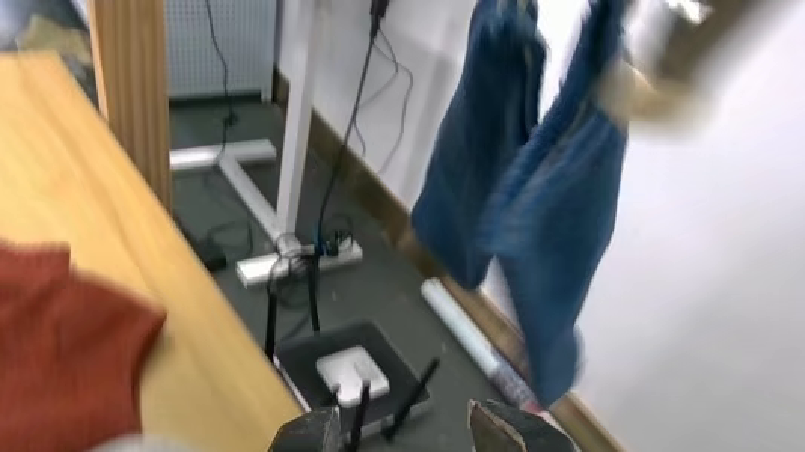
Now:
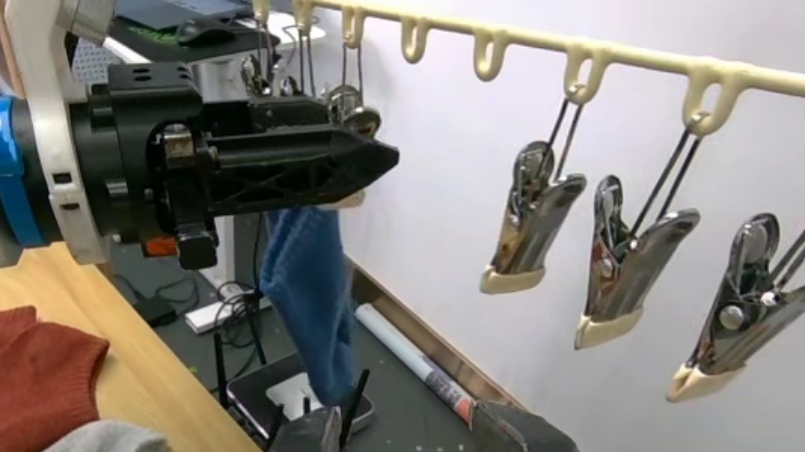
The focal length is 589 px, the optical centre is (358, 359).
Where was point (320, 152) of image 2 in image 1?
moved
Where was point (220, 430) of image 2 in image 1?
out of view
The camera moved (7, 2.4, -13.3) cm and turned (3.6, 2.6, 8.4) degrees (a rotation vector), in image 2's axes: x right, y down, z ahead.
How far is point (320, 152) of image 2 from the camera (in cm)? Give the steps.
Match in image 1: it moved, so can't triangulate
Estimated depth ≈ 21.5 cm
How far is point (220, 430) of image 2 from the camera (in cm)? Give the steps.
Match in image 1: out of view, so can't triangulate
Estimated depth ≈ 40.5 cm
